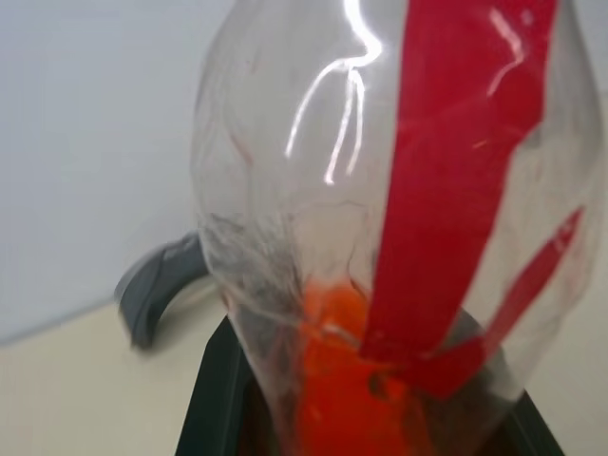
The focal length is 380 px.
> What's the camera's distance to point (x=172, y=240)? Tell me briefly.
The estimated depth of point (x=172, y=240) from the camera is 48.4 cm.
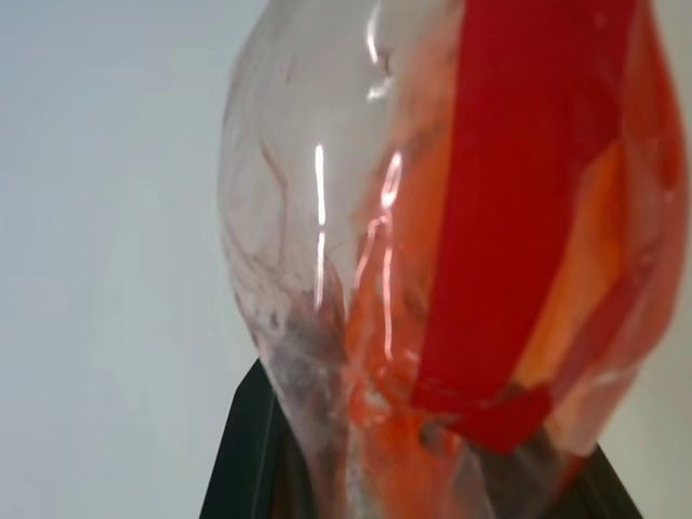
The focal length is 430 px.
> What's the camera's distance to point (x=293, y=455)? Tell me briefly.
The estimated depth of point (x=293, y=455) from the camera is 6.4 cm.
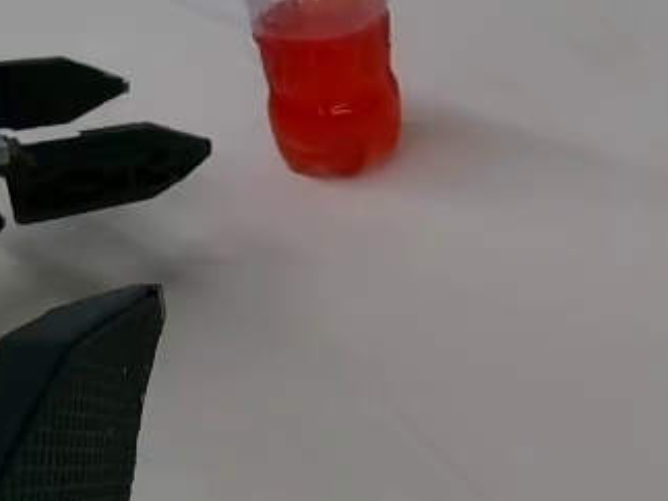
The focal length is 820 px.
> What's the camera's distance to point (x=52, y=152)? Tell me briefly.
The estimated depth of point (x=52, y=152) from the camera is 26.4 cm.
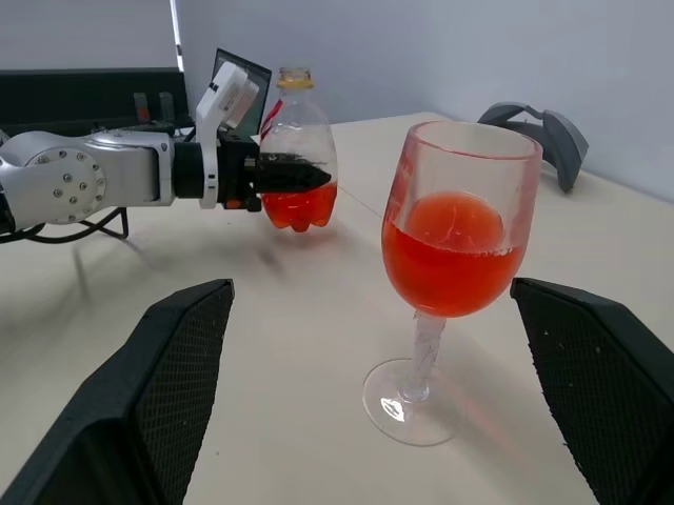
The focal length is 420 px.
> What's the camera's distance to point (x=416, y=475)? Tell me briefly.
The estimated depth of point (x=416, y=475) from the camera is 22.8 cm.
